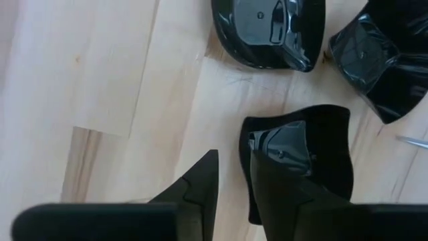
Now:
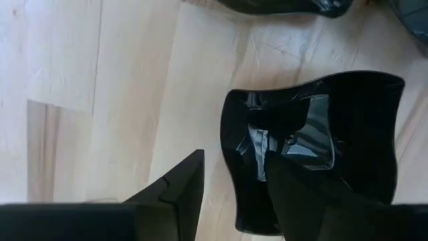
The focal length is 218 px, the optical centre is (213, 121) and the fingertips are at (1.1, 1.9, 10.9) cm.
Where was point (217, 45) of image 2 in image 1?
[228, 86]
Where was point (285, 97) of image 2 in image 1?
[277, 122]
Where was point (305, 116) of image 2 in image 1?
[291, 136]
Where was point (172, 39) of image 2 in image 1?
[196, 82]
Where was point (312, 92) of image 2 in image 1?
[294, 118]
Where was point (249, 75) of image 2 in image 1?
[250, 107]
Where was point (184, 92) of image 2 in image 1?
[203, 120]
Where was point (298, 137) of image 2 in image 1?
[286, 152]
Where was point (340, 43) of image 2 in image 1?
[309, 86]
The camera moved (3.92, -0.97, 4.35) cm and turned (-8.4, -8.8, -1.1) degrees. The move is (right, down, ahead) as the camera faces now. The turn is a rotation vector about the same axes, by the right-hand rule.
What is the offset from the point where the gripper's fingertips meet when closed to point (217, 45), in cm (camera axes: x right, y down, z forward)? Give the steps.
Same point in image 1: (228, 86)
Lens distortion: small
With the camera's turn undone = (228, 86) rotated by (8.4, 8.8, 1.1) degrees = (265, 52)
Shift in x = 265 - 217 = 48 px
Pixels from centre = 265 - 213 = 52 px
Depth = (focal length × move right - pixels from centre × move ahead) / shift = (218 × 3.92 - 52 × 4.35) / 48 = (854.56 - 226.2) / 48 = 628.36 / 48 = 13.1 cm
Right of the camera = (x - centre x) × depth / focal length = (217 - 213) × 13.1 / 218 = 0.2 cm
Down from the camera = (y - centre y) × depth / focal length = (45 - 121) × 13.1 / 218 = -4.6 cm
Offset = (right, down, depth) - fingertips = (0.2, -4.6, 13.1) - (1.1, 1.9, 10.9) = (-0.9, -6.5, 2.2) cm
Would closing now pinch that exact spot? no
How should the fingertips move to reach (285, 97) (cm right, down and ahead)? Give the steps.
Same point in image 1: (277, 122)
Lens distortion: small
With the camera's turn undone = (277, 122) rotated by (8.4, 8.8, 1.1) degrees = (317, 91)
Shift in x = 317 - 285 = 32 px
Pixels from centre = 317 - 213 = 104 px
Depth = (focal length × move right - pixels from centre × move ahead) / shift = (218 × 3.92 - 104 × 4.35) / 32 = (854.56 - 452.4) / 32 = 402.16 / 32 = 12.6 cm
Right of the camera = (x - centre x) × depth / focal length = (285 - 213) × 12.6 / 218 = 4.2 cm
Down from the camera = (y - centre y) × depth / focal length = (97 - 121) × 12.6 / 218 = -1.4 cm
Offset = (right, down, depth) - fingertips = (4.2, -1.4, 12.6) - (1.1, 1.9, 10.9) = (3.1, -3.3, 1.7) cm
Would closing now pinch that exact spot? no
